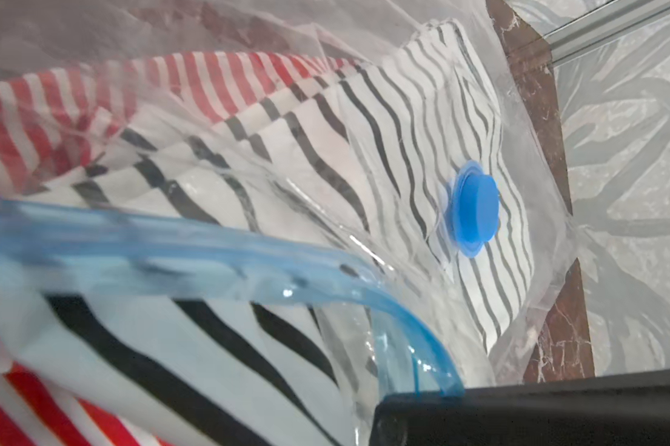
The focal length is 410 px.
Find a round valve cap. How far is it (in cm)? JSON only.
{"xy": [475, 216], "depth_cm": 26.5}
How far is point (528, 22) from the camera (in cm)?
52.9
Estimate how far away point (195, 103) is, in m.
0.165
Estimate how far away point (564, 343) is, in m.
0.455
